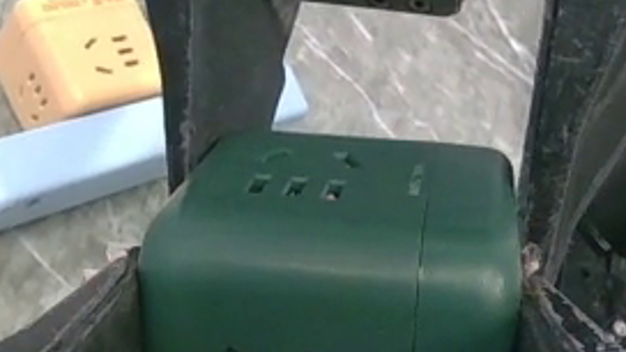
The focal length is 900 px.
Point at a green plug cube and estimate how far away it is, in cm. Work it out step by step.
Pixel: (334, 279)
Opposite edges: (144, 321), (508, 351)
Apparent size = √((508 − 144)² + (351 − 321)²) = 365 px
Actual size ≈ 5.3 cm
Depth = focal length × actual size / apparent size = 900 × 5.3 / 365 = 13.1 cm
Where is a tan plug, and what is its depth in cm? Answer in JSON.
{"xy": [72, 51], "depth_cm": 38.5}
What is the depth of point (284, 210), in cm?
13.9
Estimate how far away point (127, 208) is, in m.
0.424
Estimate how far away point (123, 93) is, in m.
0.393
